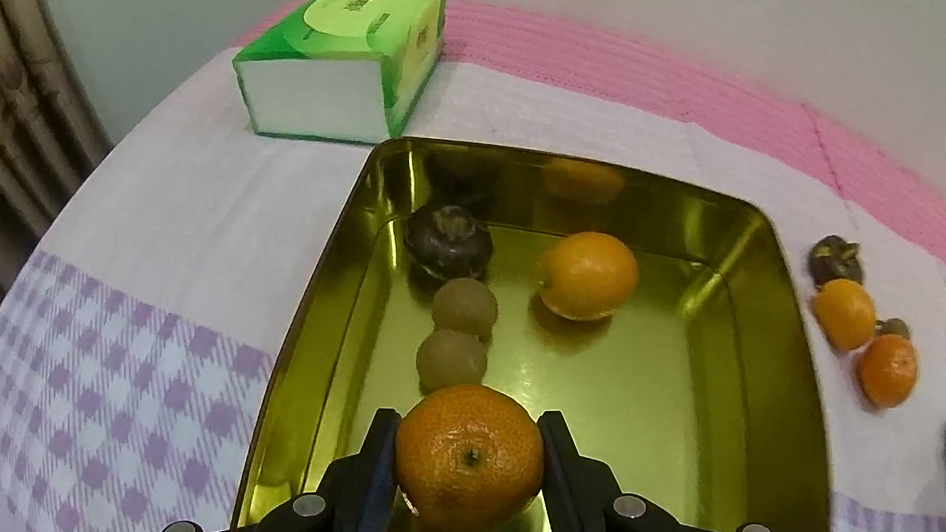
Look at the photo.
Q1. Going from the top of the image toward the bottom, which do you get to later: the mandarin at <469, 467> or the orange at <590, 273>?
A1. the mandarin

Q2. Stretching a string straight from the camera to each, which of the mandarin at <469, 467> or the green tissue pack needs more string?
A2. the green tissue pack

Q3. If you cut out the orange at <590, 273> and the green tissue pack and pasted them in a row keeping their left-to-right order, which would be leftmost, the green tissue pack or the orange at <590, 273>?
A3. the green tissue pack

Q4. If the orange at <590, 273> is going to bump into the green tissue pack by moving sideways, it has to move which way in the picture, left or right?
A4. left

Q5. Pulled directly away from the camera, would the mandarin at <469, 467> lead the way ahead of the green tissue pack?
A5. no

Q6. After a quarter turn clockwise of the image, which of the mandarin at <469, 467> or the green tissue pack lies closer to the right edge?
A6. the green tissue pack

